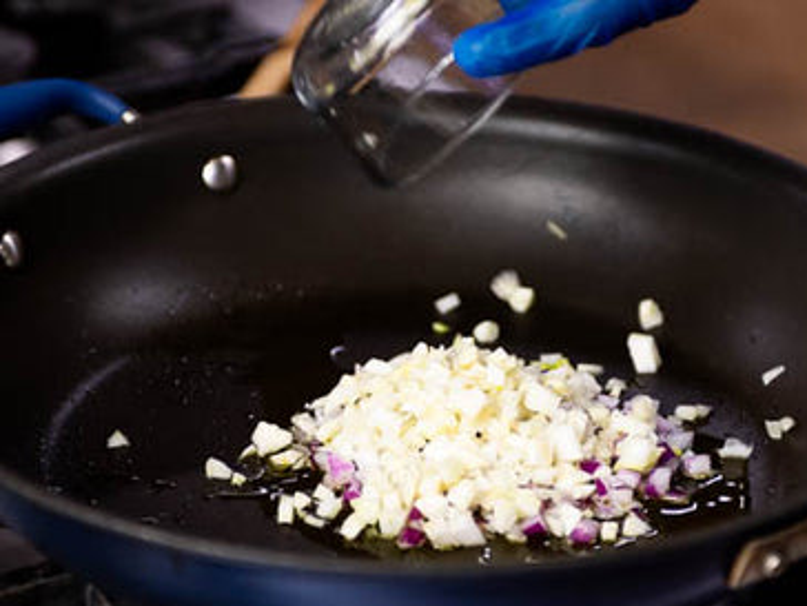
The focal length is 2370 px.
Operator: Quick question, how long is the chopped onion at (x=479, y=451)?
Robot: about 13.0 centimetres
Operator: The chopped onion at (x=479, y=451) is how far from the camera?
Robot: about 67.6 centimetres
